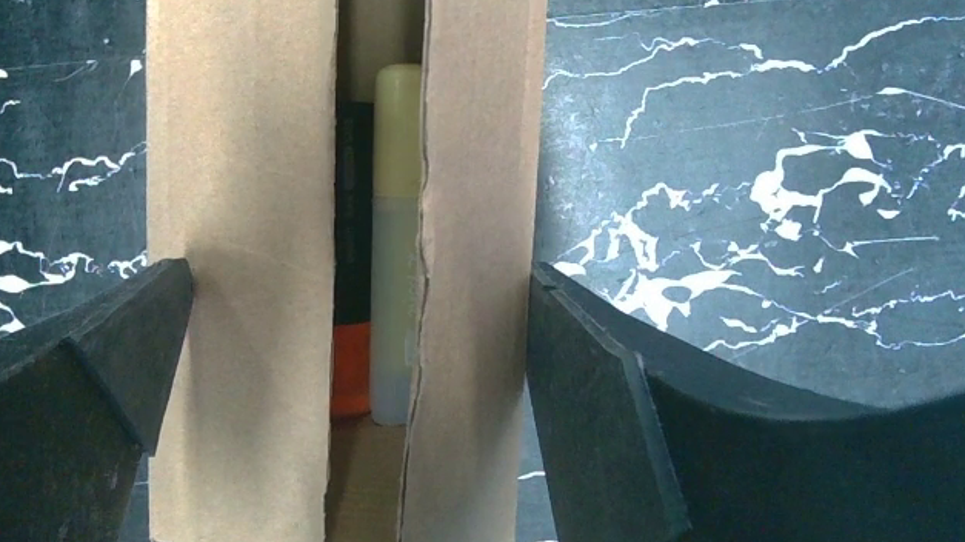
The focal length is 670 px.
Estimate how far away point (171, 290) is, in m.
0.135
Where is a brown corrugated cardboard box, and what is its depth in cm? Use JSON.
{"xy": [259, 493], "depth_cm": 14.7}
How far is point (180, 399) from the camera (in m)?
0.151
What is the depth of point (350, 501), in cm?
15.2
